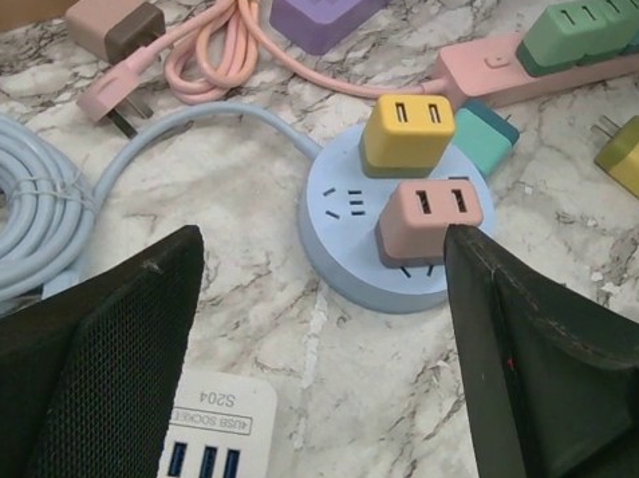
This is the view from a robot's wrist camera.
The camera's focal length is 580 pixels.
The side of the gripper that the pink plug is on is the right.
Along the gripper's pointing direction, the round blue socket lies ahead of the fingertips by 6.5 centimeters.
The left-right offset of the round blue socket with respect to the end effector is 0.6 centimeters to the right.
Only counting the approach direction, the pink plug is forward of the fingertip plane by 6.9 centimeters.
Relative to the gripper, the white USB socket block is on the left.
The distance from the camera to the white USB socket block is 24.0 centimeters.
